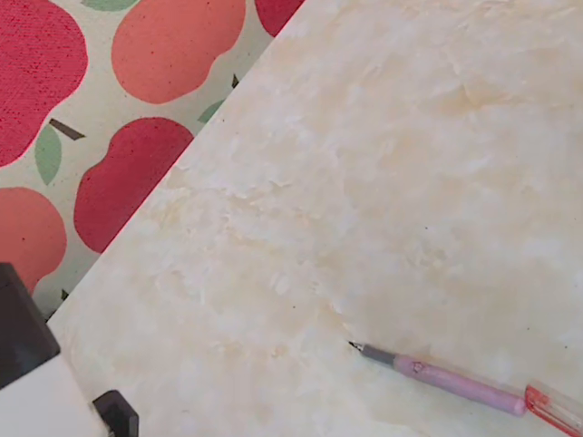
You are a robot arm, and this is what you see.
i need the depth for the surface at x=514, y=291
The estimated depth of the surface at x=514, y=291 from the camera is 0.424 m.
The surface at x=35, y=34 — depth?
The camera is separated from the surface at x=35, y=34 by 0.598 m.
distance camera the surface at x=66, y=284
The camera sees the surface at x=66, y=284 at a depth of 0.747 m.
Work out whether the surface at x=160, y=414 or the surface at x=448, y=284 is the more distant one.
Of the surface at x=160, y=414 and the surface at x=448, y=284, the one farther from the camera is the surface at x=160, y=414.
I want to know how far the surface at x=96, y=8 is from the camera.
Looking through the camera, the surface at x=96, y=8 is about 0.624 m away.
